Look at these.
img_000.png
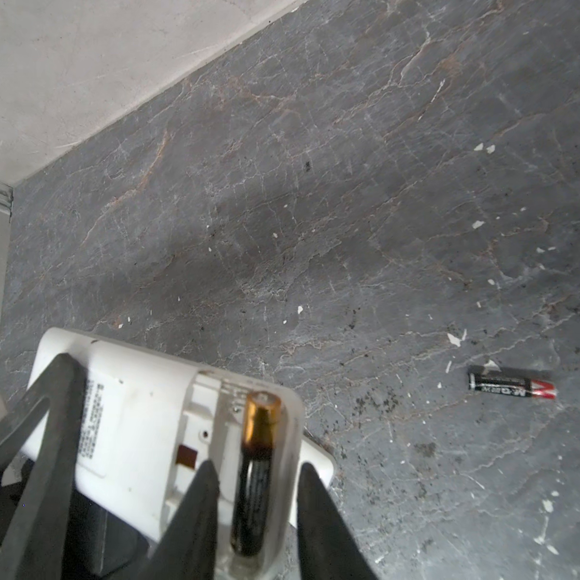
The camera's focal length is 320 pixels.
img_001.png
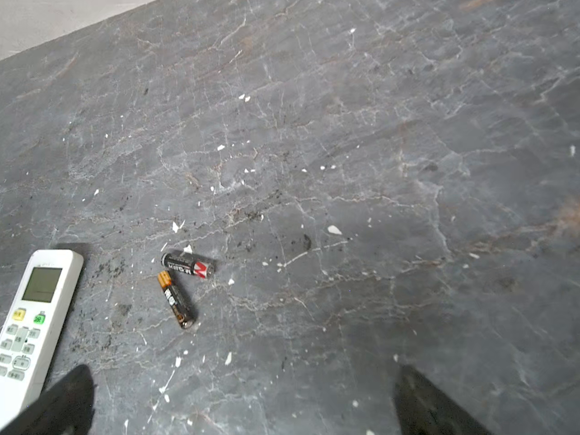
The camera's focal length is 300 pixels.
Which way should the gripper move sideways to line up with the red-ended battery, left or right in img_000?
right
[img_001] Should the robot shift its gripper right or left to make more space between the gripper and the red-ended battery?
right
